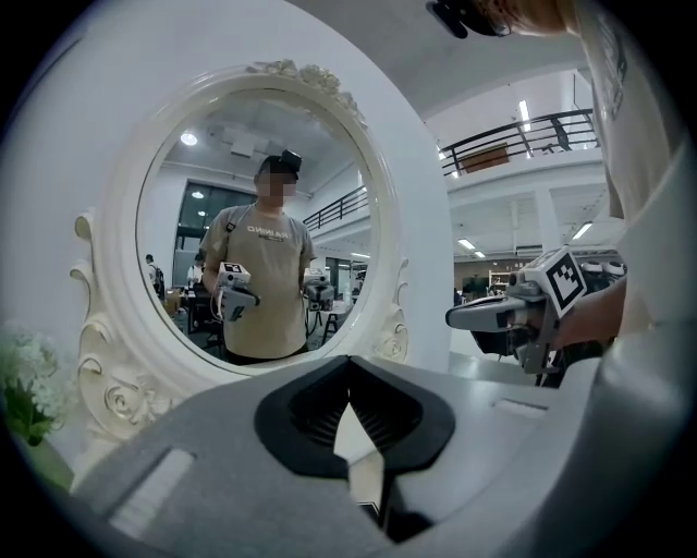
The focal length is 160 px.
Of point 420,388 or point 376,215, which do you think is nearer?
point 420,388

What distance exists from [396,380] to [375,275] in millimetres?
323

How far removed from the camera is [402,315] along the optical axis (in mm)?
430

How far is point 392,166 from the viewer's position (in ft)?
1.448

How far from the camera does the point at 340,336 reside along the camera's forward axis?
1.095 ft

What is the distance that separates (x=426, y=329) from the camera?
59.0cm

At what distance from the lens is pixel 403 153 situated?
50.2cm

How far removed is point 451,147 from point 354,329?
159.81 inches

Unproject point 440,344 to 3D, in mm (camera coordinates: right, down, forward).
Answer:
(463, 340, 725)

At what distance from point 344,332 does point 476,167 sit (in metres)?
3.806

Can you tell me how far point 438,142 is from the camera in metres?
2.642

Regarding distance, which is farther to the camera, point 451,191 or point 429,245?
point 451,191

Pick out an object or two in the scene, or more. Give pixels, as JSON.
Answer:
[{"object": "mirror", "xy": [261, 218]}]

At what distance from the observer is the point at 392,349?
380mm

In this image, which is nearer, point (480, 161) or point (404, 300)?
point (404, 300)

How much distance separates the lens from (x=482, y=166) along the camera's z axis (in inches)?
85.93

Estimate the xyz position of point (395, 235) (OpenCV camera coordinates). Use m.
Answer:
(0.121, -0.104, 0.400)

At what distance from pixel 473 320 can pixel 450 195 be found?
3368 mm
